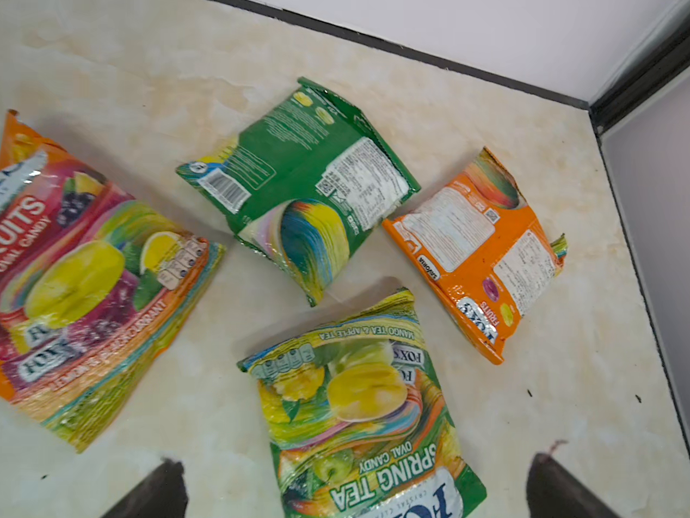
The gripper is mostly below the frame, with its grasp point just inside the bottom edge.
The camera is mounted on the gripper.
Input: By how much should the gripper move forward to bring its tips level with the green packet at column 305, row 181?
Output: Roughly 21.4 centimeters.
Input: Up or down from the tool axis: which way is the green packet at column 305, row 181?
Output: It's up.
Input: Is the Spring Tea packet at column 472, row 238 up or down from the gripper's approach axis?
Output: Move down.
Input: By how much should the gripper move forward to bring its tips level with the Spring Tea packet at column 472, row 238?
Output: Roughly 22.1 centimeters.
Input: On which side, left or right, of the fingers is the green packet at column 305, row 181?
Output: Going by the photo, left.
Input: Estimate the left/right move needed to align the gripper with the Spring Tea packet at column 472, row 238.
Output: Best guess: 9.4 centimeters to the right.
